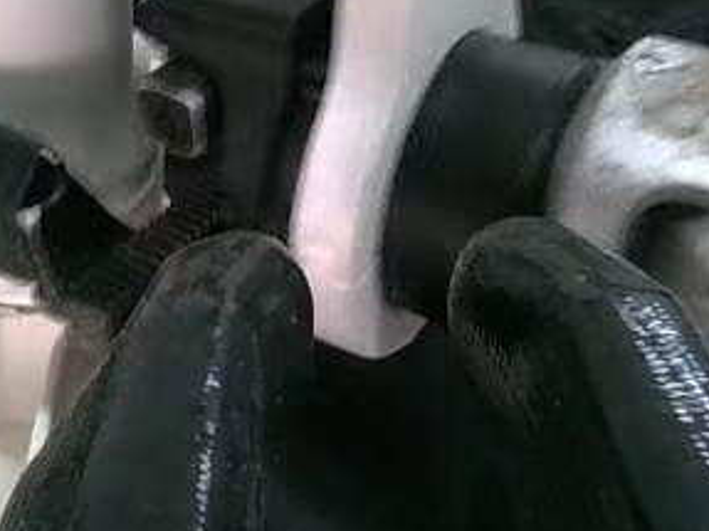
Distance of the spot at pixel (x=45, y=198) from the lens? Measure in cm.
14.4 cm
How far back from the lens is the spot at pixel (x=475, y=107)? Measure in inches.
5.4 in
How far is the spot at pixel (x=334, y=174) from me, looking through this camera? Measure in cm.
13.8 cm
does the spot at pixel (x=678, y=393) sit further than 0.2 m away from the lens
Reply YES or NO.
NO
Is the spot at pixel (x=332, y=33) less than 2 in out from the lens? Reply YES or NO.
NO
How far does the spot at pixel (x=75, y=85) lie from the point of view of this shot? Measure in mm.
172 mm
